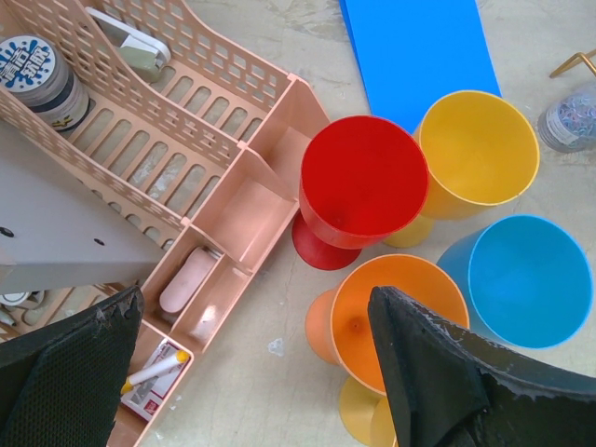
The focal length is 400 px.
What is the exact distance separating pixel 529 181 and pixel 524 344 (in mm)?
106

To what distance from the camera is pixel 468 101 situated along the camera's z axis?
0.288 m

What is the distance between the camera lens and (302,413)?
0.369 metres

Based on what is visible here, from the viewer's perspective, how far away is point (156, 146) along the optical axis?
1.381 ft

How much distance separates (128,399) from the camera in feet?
1.123

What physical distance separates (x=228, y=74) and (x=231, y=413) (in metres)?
0.332

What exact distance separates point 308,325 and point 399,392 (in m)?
0.261

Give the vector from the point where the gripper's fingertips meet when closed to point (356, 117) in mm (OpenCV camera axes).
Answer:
(50, -95, 116)

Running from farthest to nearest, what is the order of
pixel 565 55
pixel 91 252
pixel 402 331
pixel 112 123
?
pixel 565 55 > pixel 112 123 > pixel 91 252 > pixel 402 331

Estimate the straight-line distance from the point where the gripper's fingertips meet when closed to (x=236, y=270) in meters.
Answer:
0.237

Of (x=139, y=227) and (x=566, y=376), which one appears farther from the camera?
(x=139, y=227)

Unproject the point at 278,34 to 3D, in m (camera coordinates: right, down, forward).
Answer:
(-0.023, -0.223, 0.474)

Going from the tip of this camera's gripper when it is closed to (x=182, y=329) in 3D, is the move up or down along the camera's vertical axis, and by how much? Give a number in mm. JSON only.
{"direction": "down", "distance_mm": 65}

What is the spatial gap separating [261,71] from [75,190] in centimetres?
20.2

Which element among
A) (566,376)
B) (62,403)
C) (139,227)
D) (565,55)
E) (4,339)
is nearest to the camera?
(566,376)

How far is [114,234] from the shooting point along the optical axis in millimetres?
316

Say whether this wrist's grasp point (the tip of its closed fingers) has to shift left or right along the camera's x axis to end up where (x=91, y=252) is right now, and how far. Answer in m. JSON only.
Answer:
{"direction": "left", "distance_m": 0.117}

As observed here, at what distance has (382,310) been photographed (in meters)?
0.137

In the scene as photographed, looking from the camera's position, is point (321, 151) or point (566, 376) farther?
point (321, 151)

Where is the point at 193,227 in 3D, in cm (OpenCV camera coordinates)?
(-8.3, 0.3, 31.3)

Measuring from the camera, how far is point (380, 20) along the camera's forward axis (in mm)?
475

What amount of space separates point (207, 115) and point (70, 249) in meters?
0.252

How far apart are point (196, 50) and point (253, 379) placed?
13.01 inches

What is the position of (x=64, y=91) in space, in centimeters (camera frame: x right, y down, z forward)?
(-22.1, -12.5, 37.1)

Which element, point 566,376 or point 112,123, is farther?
point 112,123

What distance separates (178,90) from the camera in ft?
1.445

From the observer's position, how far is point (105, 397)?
115mm
